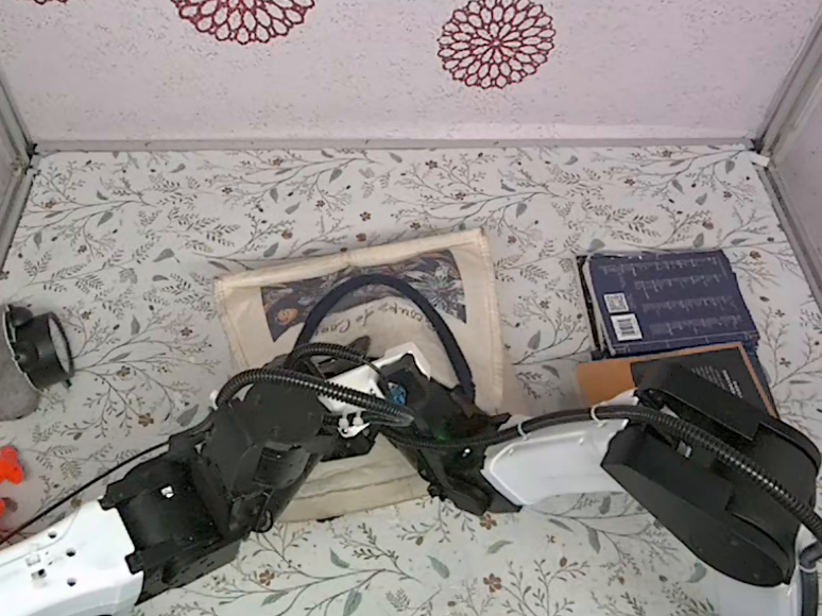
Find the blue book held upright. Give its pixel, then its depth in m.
(632, 297), 0.996 m
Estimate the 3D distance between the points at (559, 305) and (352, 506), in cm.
38.6
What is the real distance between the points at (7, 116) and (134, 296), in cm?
37.5
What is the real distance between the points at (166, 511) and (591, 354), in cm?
61.7
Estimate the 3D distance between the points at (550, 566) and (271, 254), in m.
0.531
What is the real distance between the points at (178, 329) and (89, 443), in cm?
17.5
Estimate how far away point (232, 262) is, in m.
1.092
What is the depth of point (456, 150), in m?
1.238
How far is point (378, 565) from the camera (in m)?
0.844
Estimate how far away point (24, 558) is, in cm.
49.3
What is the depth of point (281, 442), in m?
0.523
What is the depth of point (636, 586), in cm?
83.1
